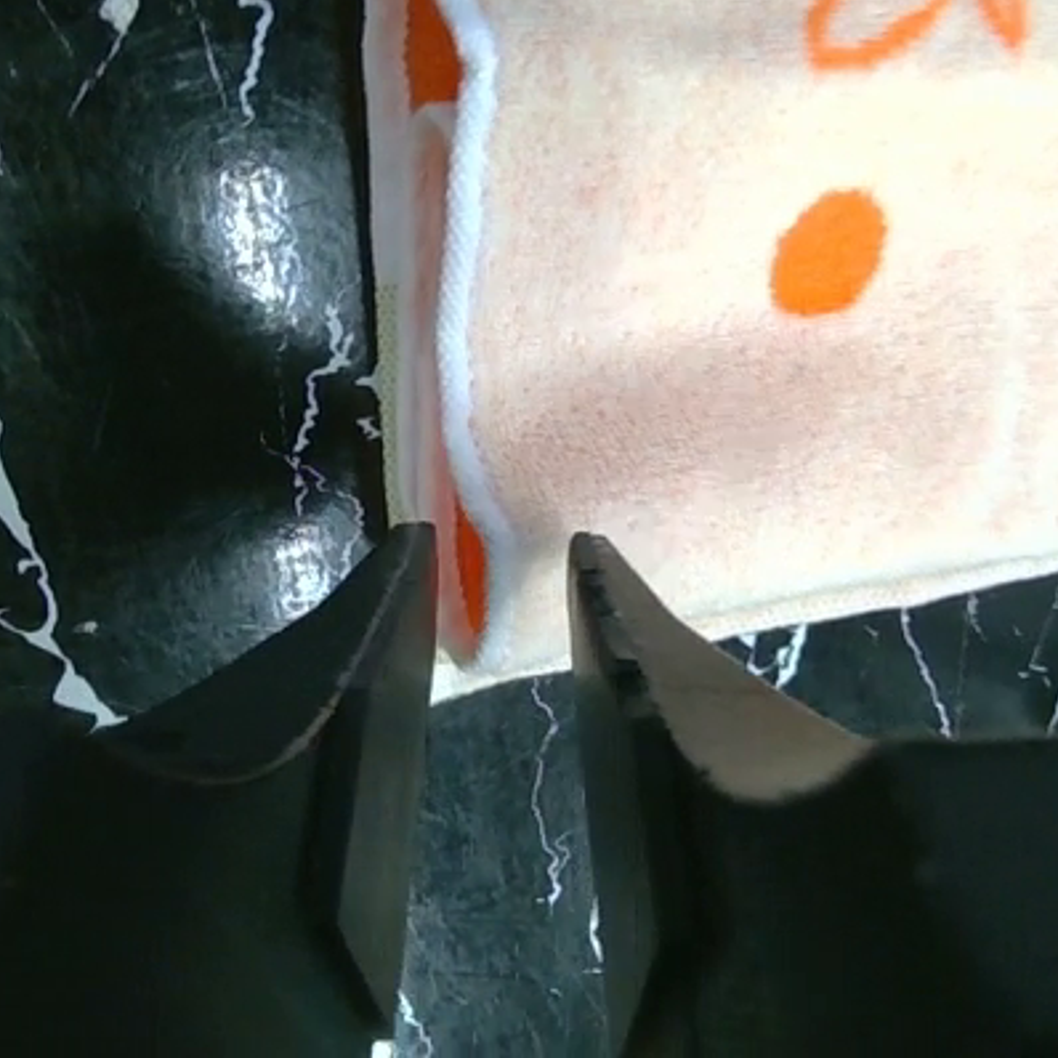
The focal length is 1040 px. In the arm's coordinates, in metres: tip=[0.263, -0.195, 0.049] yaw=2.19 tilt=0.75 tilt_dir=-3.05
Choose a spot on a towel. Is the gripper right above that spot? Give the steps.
Towel: at (857, 315)
Going straight down, the gripper lands at: (479, 546)
Error right in the image ≈ 0.074 m
Error up in the image ≈ 0.030 m
Image right, in the arm's axes = (cos(yaw), sin(yaw)) = (cos(2.19), sin(2.19)) = (-0.580, 0.814)
Image up, in the arm's axes = (-sin(yaw), cos(yaw)) = (-0.814, -0.580)
Move = error right · image right + error up · image up = 0.074 · (-0.580, 0.814) + 0.030 · (-0.814, -0.580) = (-0.067, 0.043) m
New position = tip + move = (0.263, -0.195) + (-0.067, 0.043) = (0.196, -0.152) m
Distance to move = √((-0.067)² + 0.043²) = 0.080 m
Lined up (within 0.02 m)? 0.080 ≥ 0.02, so no
